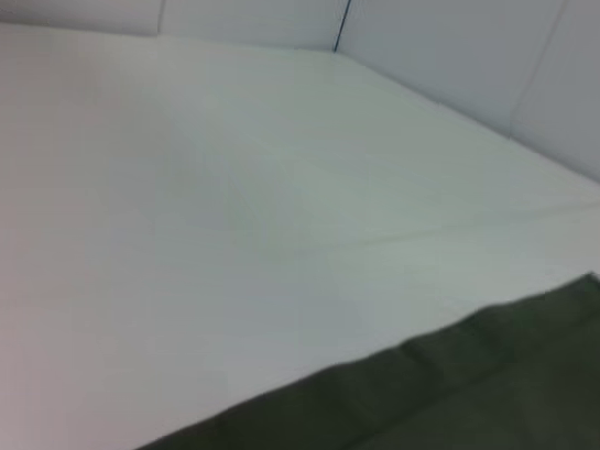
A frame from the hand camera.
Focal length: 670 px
<question>Estimate how far from the lens the shirt at pixel (497, 412) is. Answer in inches. A rough figure will do.</question>
<answer>16</answer>
<question>Estimate the distance between the camera and the spot at (243, 101). Answer in inches. A rough figure will do.</question>
<answer>32</answer>
<question>Please report the distance between the lens and the spot at (551, 21). Answer in inches. A rough figure will do.</question>
<answer>37</answer>
<question>ok so the spot at (127, 14) and the spot at (277, 354), which one is further away from the camera in this shot</question>
<answer>spot at (127, 14)</answer>
